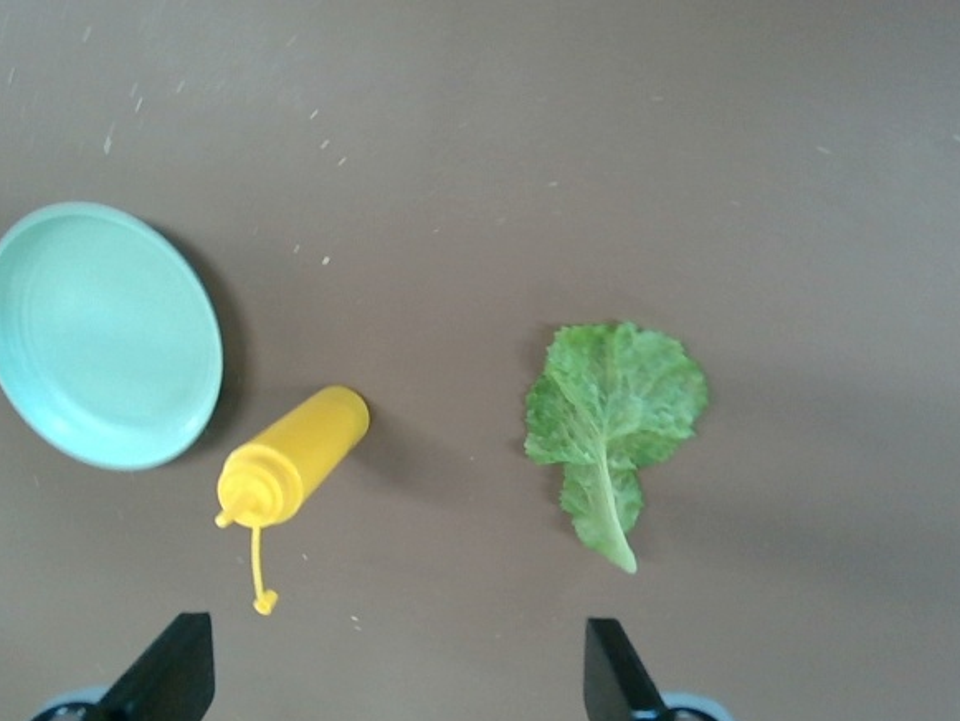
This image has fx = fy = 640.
Query: If the arm was aimed at the yellow squeeze bottle at (271, 472) but stopped at the green lettuce leaf, on which side of its target did it miss, left or right?
A) right B) left
Result: A
Query: If the yellow squeeze bottle at (271, 472) and the green lettuce leaf were packed into a tray keeping their left-to-right order from the photo, which end would the green lettuce leaf go in, right or left?
A) right B) left
Result: A
Query: When adding a border on one side to centre the mint-green plate at (103, 343), which side is left without a border, right or left?
A) left B) right
Result: B
